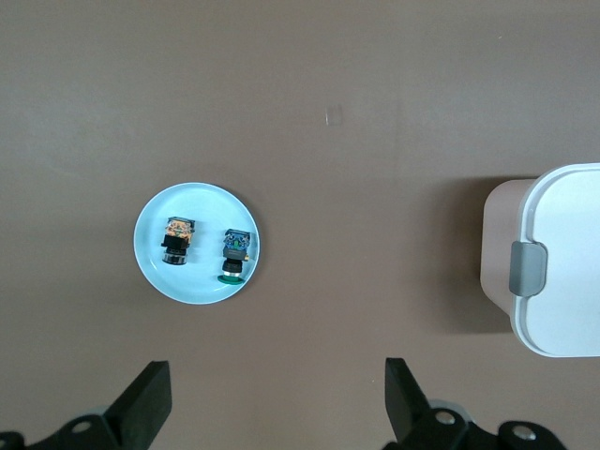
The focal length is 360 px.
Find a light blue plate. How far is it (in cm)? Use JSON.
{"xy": [192, 283], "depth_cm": 56.3}
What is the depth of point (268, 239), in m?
0.557
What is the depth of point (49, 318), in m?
0.565
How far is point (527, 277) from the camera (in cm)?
41.9
